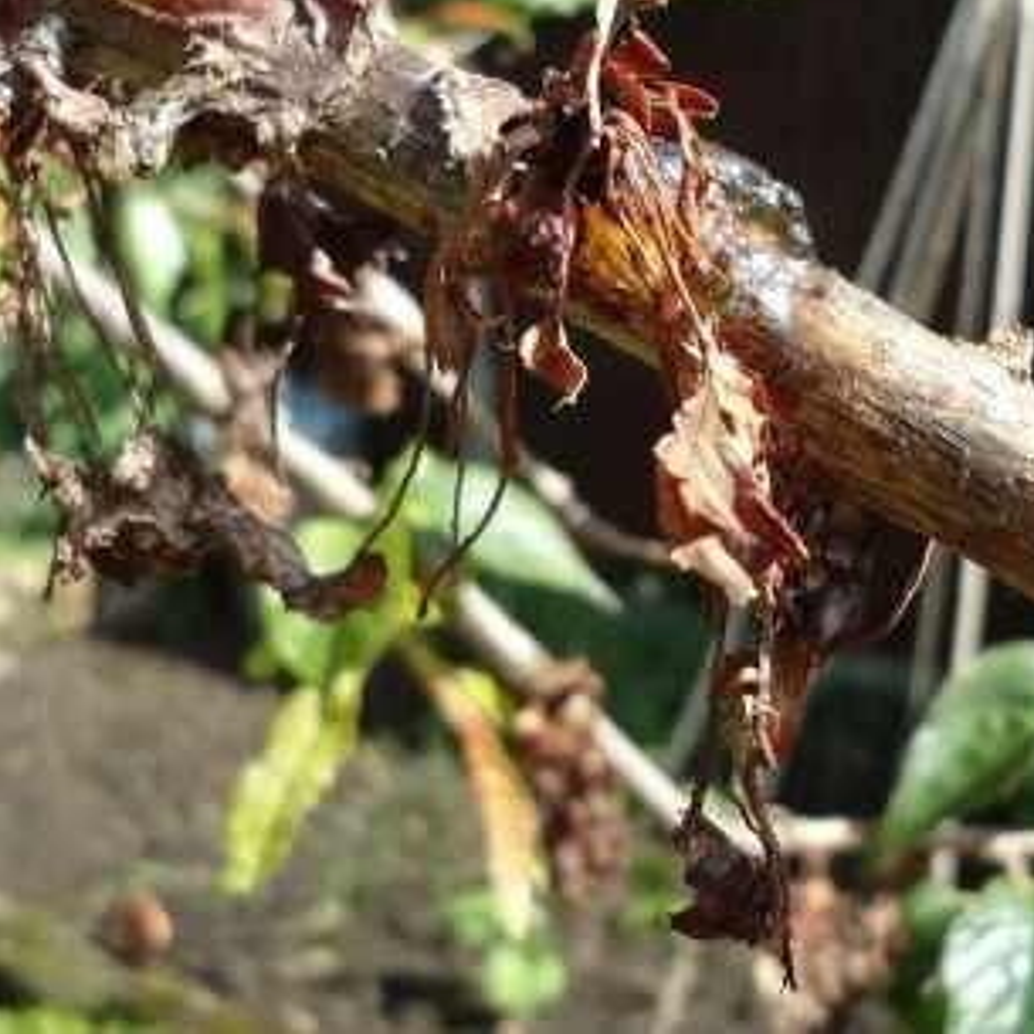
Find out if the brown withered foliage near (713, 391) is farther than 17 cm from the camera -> Yes
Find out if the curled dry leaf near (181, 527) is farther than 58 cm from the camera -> No
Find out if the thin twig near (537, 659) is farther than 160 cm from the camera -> No
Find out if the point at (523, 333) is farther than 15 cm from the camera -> Yes
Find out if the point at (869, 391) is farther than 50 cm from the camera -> No
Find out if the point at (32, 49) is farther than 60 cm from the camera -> No
